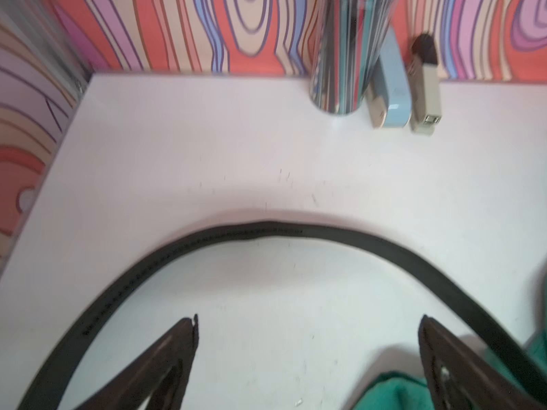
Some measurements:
fingertips—the belt at (x=260, y=229) distance, in inches? Just the number.

6.6

